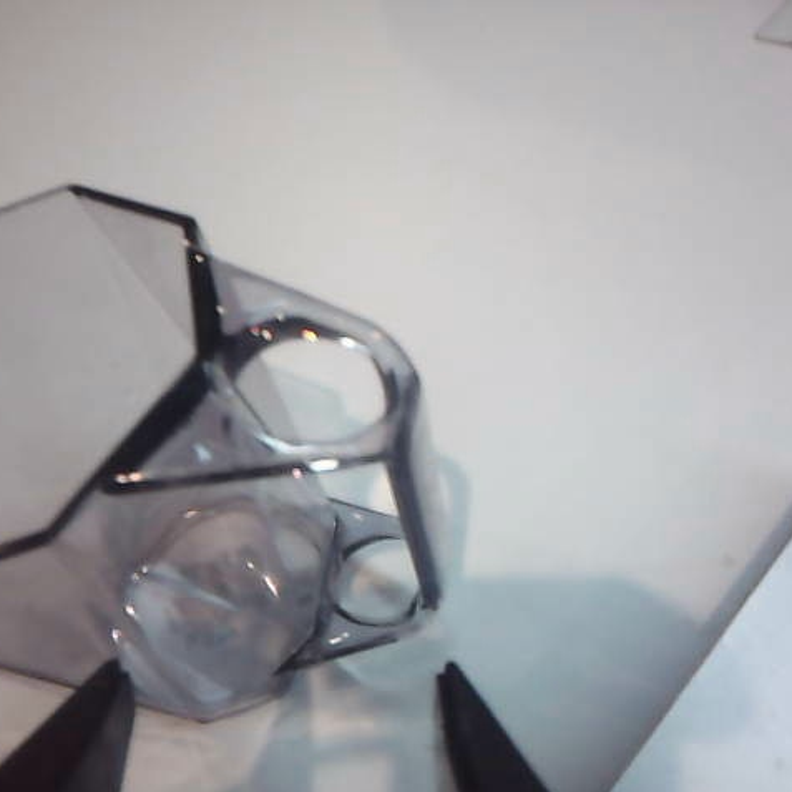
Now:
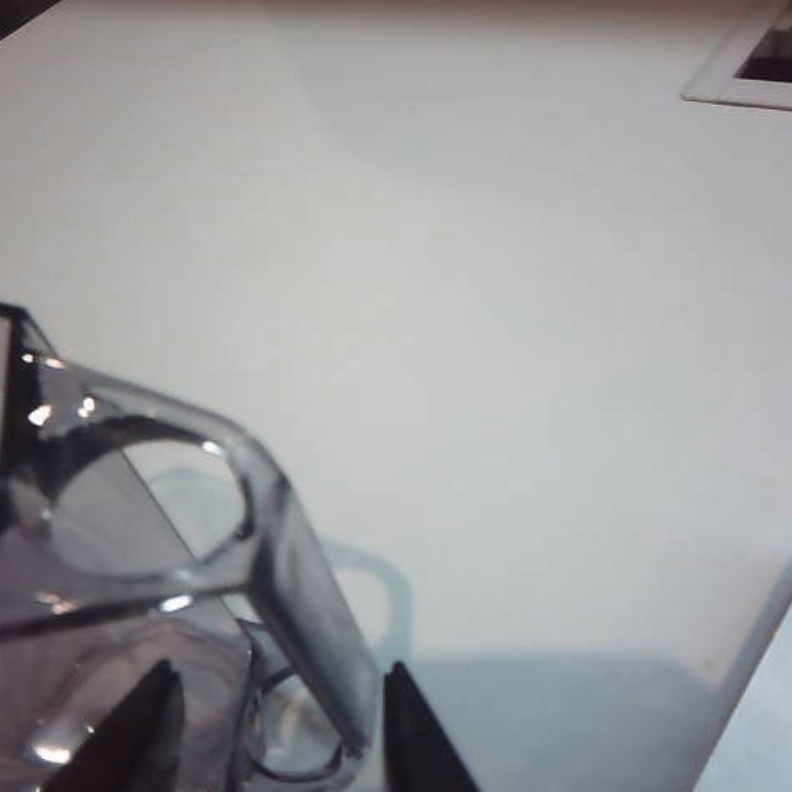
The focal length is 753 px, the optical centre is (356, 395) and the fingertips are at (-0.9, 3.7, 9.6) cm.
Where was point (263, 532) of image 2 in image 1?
[401, 414]
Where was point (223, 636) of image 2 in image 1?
[307, 511]
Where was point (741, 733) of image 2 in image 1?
[754, 612]
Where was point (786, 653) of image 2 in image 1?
out of view
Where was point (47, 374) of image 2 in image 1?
[217, 274]
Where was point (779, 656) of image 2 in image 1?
out of view
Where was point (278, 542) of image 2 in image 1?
[411, 423]
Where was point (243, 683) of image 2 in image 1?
[327, 548]
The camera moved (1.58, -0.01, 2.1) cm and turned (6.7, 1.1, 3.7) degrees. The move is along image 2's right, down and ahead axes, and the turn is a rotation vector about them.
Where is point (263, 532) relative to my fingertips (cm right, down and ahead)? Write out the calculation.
In image 1: (401, 414)
Lens distortion: small
Corrected for the turn = (401, 414) rotated by (-6.7, -1.1, -3.7) degrees = (391, 500)
Disparity in x = 391 - 263 = 128 px
Pixels from centre = 391 - 356 = 35 px
Depth = (focal length × move right - pixels from centre × move ahead) / disparity = (753 × 1.58 - 35 × 2.1) / 128 = (1189.74 - 73.5) / 128 = 1116.24 / 128 = 8.7 cm
Right of the camera = (x - centre x) × depth / focal length = (263 - 356) × 8.7 / 753 = -1.1 cm
Down from the camera = (y - centre y) × depth / focal length = (532 - 395) × 8.7 / 753 = 1.6 cm
Offset = (right, down, depth) - fingertips = (-1.1, 1.6, 8.7) - (-0.9, 3.7, 9.6) = (-0.2, -2.1, -0.9) cm
Between the fingers? no
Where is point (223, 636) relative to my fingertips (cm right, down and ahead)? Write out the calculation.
In image 1: (307, 511)
Lens distortion: small
Corrected for the turn = (307, 511) rotated by (-6.7, -1.1, -3.7) degrees = (302, 607)
Disparity in x = 302 - 223 = 79 px
Pixels from centre = 302 - 356 = -54 px
Depth = (focal length × move right - pixels from centre × move ahead) / disparity = (753 × 1.58 - (-54) × 2.1) / 79 = (1189.74 - (-113.4)) / 79 = 1303.14 / 79 = 16.5 cm
Right of the camera = (x - centre x) × depth / focal length = (223 - 356) × 16.5 / 753 = -2.9 cm
Down from the camera = (y - centre y) × depth / focal length = (636 - 395) × 16.5 / 753 = 5.3 cm
Offset = (right, down, depth) - fingertips = (-2.9, 5.3, 16.5) - (-0.9, 3.7, 9.6) = (-2.0, 1.6, 6.9) cm
Between the fingers? no
